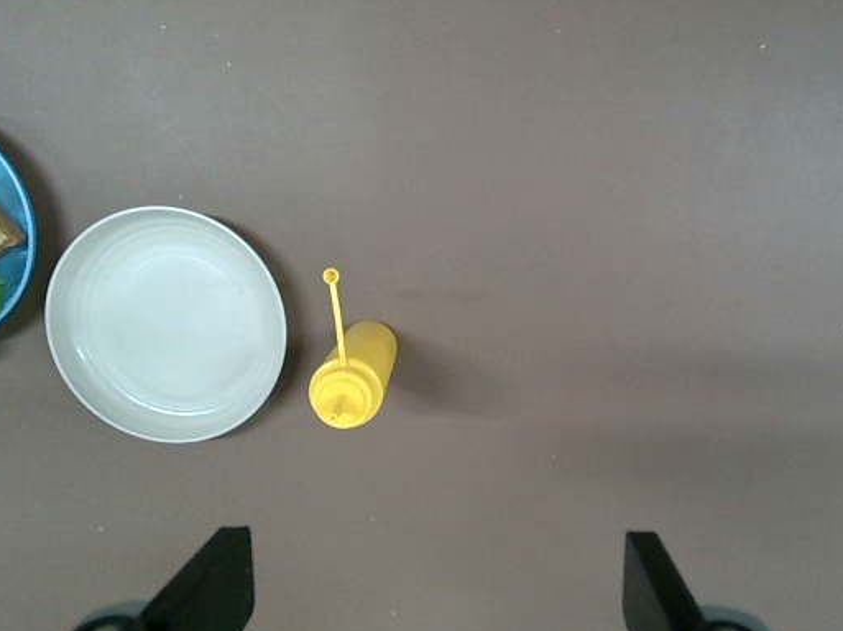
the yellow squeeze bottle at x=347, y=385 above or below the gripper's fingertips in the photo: above
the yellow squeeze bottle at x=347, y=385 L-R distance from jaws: left 8 cm
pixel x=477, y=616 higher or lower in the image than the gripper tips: lower
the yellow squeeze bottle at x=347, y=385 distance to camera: 41 cm
